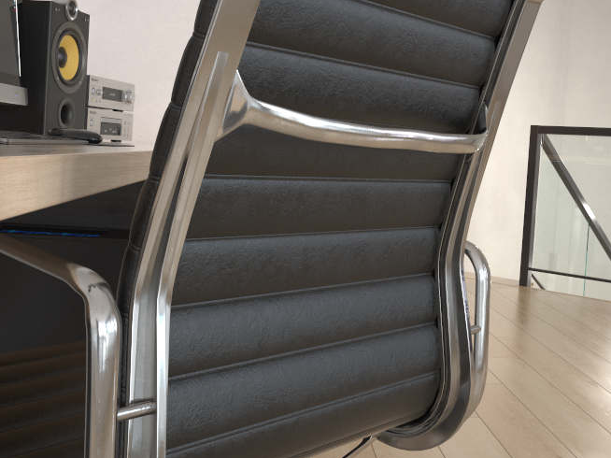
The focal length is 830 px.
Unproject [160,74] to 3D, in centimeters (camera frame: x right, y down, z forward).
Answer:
(-49, -52, 277)

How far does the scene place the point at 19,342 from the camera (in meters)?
1.98

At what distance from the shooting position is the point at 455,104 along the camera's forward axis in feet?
2.99

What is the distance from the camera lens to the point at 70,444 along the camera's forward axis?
0.88 meters

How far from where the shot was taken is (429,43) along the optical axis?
0.83 m

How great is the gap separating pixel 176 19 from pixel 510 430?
1.68 m

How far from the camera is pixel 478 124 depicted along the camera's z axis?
37.0 inches

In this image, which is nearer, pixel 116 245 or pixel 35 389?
pixel 35 389

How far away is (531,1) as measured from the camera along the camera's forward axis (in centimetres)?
90

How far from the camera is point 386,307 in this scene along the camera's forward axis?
93 centimetres

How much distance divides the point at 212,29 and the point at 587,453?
1.97m

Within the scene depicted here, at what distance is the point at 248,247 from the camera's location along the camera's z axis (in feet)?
2.49

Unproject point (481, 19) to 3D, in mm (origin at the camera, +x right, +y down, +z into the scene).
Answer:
(190, -226, 876)

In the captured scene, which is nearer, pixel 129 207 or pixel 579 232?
pixel 129 207

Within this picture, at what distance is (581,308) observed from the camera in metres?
4.45

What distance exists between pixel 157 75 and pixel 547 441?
167cm

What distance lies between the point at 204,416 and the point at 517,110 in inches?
254

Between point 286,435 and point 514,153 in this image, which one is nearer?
point 286,435

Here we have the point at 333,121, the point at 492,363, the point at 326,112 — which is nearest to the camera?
the point at 333,121

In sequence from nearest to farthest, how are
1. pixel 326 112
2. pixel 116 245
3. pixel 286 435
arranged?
pixel 326 112, pixel 286 435, pixel 116 245

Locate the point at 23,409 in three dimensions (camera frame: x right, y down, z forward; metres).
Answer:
(-0.31, 0.20, 0.94)

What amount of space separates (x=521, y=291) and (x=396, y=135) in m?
4.38

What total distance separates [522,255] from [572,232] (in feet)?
1.15
